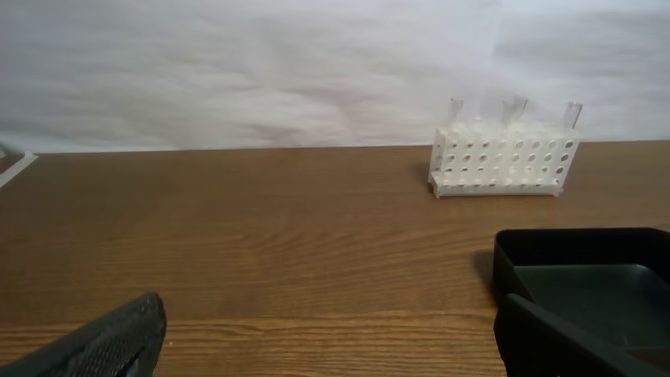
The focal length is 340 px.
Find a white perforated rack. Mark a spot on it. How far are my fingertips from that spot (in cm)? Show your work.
Where the fingertips would meet: at (328, 314), depth ≈ 9.7 cm
White perforated rack: at (500, 157), depth ≈ 45.1 cm
Forward = object depth - fingertip depth = 45.1 - 9.7 = 35.4 cm
Right of the fingertips ≈ 23.0 cm
Down from the fingertips ≈ -7.9 cm
Total distance = √(forward² + right² + down²) = √(35.4² + 23.0² + (-7.9)²) = 42.9 cm
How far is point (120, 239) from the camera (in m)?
0.405
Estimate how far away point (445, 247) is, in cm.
38.3
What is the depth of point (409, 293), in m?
0.324
